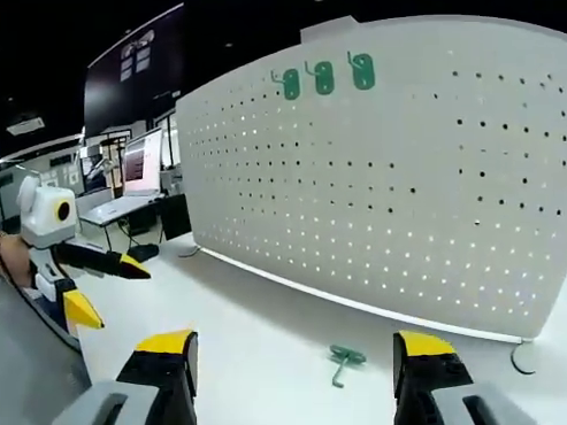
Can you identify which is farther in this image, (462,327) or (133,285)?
(133,285)

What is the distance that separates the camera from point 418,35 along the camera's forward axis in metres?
0.179

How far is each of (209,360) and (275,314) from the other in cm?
12.1

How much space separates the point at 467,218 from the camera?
204 mm

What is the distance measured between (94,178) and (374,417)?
535.9 centimetres

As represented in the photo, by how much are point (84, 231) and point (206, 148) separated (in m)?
3.351

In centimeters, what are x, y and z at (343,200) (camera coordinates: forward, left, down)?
(30.0, -7.5, -1.5)

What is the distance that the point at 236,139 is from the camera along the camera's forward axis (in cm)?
39.7

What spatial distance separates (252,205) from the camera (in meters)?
0.412

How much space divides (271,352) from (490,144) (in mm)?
339

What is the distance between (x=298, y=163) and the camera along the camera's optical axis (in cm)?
33.1

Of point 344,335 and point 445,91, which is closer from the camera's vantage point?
point 445,91

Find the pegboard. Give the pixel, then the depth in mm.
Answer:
(392, 170), 249 mm

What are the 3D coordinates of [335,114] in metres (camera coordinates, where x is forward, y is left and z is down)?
(0.274, -0.062, -0.120)

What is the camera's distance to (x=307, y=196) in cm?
33.5

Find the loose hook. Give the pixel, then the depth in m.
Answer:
(343, 360), 0.233 m

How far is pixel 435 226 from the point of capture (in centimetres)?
23.1

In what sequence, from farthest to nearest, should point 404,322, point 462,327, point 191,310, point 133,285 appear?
point 133,285 > point 191,310 > point 404,322 > point 462,327

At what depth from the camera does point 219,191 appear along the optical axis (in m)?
0.466
